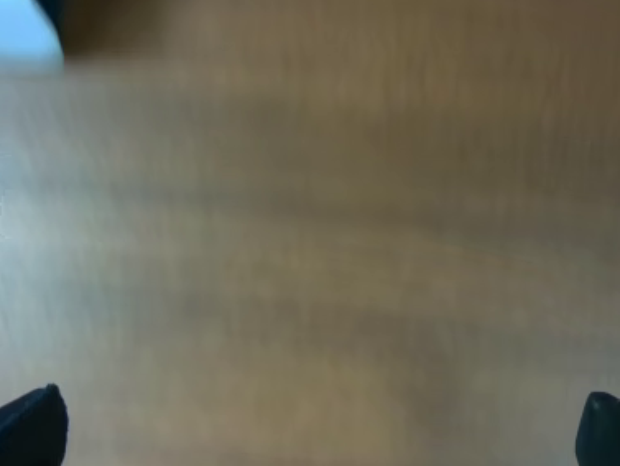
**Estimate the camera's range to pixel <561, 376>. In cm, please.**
The scene depth at pixel <561, 376> is 21.9 cm.

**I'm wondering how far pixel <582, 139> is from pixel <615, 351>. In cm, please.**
Pixel <615, 351> and pixel <582, 139> are 9.2 cm apart.

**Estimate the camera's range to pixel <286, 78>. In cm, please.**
As far as I can tell, pixel <286, 78> is 23.4 cm from the camera.

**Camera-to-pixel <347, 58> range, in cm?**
The distance between the lens and pixel <347, 58> is 23.5 cm.

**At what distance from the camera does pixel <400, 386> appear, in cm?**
Pixel <400, 386> appears at a camera distance of 21.9 cm.

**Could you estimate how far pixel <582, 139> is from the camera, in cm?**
The z-distance from the camera to pixel <582, 139> is 23.0 cm.

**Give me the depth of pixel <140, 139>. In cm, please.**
The camera is separated from pixel <140, 139> by 23.2 cm.

